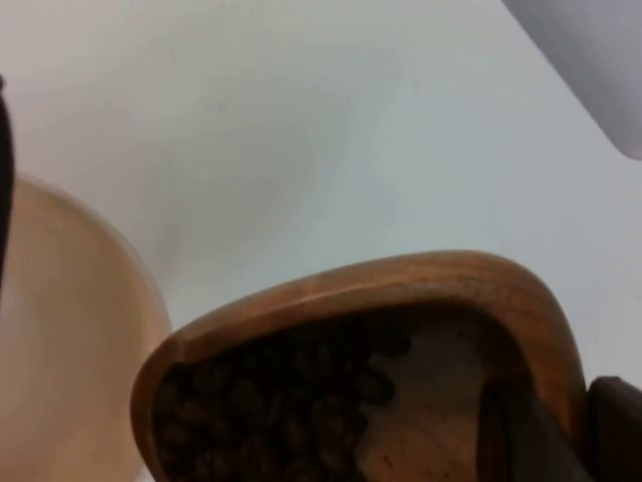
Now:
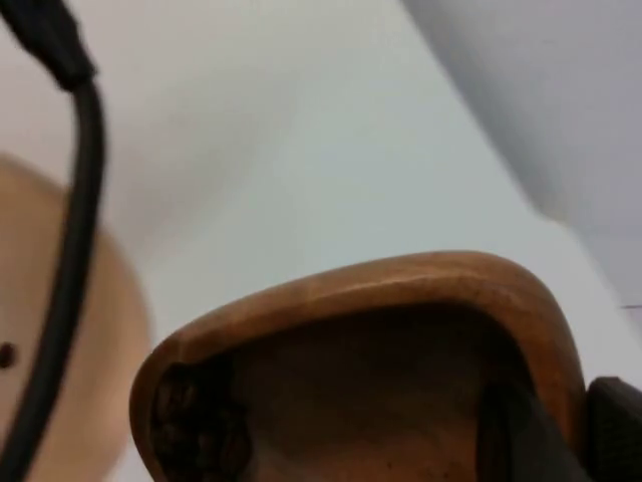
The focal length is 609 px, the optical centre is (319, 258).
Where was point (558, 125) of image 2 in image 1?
[626, 56]
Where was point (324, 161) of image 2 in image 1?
[364, 130]
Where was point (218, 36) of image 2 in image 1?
[238, 15]
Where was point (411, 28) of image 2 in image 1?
out of view
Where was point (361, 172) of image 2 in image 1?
[406, 136]
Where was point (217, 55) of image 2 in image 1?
[239, 35]
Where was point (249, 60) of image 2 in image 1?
[273, 35]
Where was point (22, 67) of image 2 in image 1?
[44, 76]
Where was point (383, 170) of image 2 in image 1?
[431, 131]
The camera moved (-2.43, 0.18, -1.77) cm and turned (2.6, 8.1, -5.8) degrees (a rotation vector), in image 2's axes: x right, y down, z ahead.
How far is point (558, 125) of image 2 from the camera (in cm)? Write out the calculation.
Same point in image 1: (626, 56)
Lens distortion: small
With the camera's turn undone = (626, 56) rotated by (-2.6, -8.1, 5.8) degrees = (537, 123)
Shift in x = 537 - 558 = -21 px
Pixels from centre = 537 - 319 = 218 px
Depth = (focal length × move right - pixels from centre × move ahead) / shift = (609 × (-2.43) - 218 × (-1.77)) / (-21) = (-1479.87 - (-385.86)) / (-21) = -1094.01 / (-21) = 52.1 cm
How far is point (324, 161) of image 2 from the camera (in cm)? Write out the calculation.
Same point in image 1: (364, 130)
Lens distortion: small
With the camera's turn undone = (364, 130) rotated by (-2.6, -8.1, 5.8) degrees = (289, 160)
Shift in x = 289 - 324 = -35 px
Pixels from centre = 289 - 319 = -30 px
Depth = (focal length × move right - pixels from centre × move ahead) / shift = (609 × (-2.43) - (-30) × (-1.77)) / (-35) = (-1479.87 - 53.1) / (-35) = -1532.97 / (-35) = 43.8 cm
